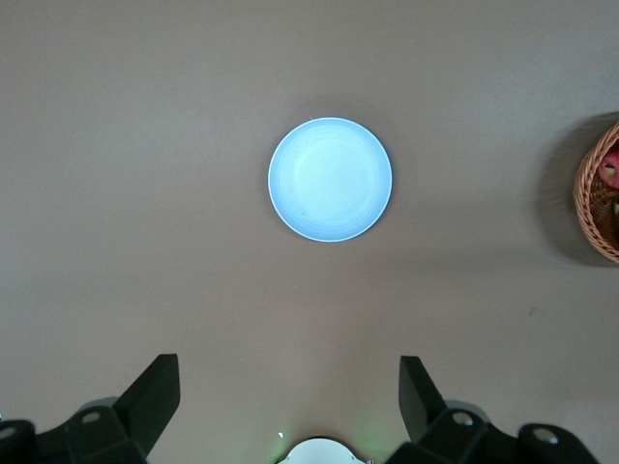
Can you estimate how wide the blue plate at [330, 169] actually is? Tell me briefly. Just about 198 mm.
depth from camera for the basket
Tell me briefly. Roughly 575 mm.
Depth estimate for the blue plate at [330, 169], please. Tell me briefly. Roughly 618 mm.
